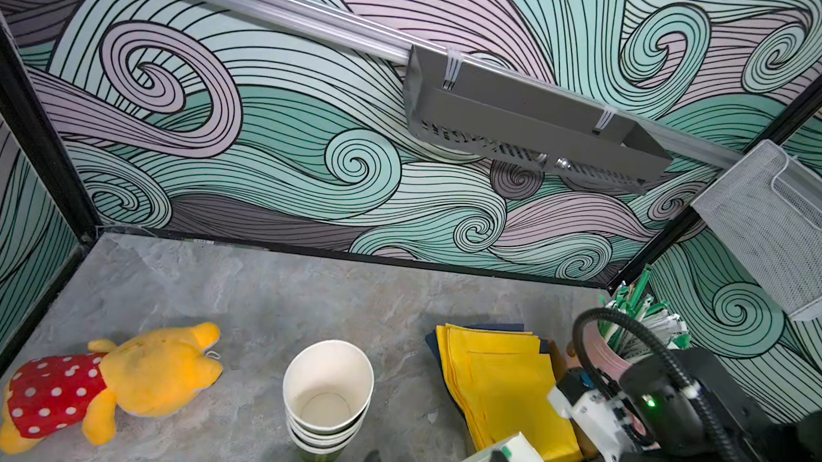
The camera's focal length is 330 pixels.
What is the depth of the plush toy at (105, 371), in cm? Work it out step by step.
Actual span ≈ 11.1 cm
Opposite edges: (100, 340), (116, 429)
Span in pixels = √((116 − 100)² + (429 − 340)²) = 90 px
Depth = focal length × actual span / span in pixels = 330 × 11.1 / 90 = 40.7 cm
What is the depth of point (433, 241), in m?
0.76
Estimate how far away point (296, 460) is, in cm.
44.5
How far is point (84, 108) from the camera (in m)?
0.47
